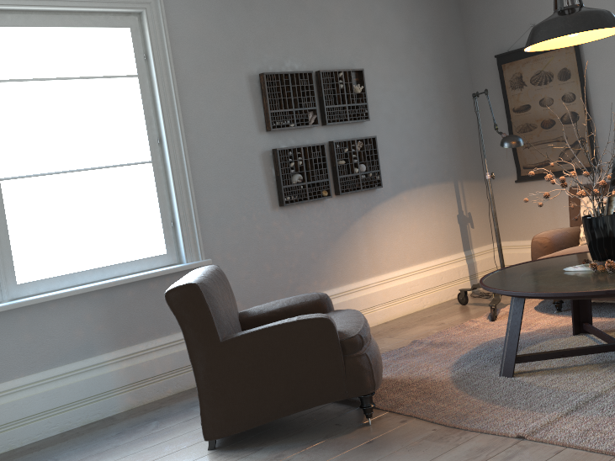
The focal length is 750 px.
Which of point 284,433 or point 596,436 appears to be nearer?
point 596,436

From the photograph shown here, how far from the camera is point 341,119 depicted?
571 centimetres

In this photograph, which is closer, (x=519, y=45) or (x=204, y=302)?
(x=204, y=302)

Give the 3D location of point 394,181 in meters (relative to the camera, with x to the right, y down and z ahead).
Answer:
(0.70, -0.40, 6.10)

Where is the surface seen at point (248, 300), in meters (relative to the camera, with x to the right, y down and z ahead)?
(-0.40, 0.48, 5.11)

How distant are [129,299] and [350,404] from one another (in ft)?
4.99

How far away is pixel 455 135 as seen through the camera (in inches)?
262

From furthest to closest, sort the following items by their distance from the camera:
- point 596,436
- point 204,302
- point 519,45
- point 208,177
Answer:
1. point 519,45
2. point 208,177
3. point 204,302
4. point 596,436

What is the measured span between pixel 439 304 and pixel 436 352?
5.43 feet

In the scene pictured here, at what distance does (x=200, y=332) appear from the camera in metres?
3.45

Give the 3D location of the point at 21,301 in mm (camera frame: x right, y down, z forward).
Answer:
(-1570, 391, 4047)

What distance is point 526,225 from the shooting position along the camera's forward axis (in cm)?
669

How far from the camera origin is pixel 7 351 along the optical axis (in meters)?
4.05

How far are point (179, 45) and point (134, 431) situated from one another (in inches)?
96.5

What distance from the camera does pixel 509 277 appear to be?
4.09 metres

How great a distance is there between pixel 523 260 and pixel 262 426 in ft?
12.2

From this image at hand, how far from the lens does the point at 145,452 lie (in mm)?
3632

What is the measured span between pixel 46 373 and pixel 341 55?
323 centimetres

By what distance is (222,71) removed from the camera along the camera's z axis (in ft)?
16.6

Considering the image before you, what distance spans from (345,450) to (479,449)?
1.85ft

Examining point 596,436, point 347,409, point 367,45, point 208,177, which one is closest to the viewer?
point 596,436

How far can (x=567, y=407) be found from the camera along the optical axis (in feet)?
10.9

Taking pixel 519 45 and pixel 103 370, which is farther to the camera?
pixel 519 45
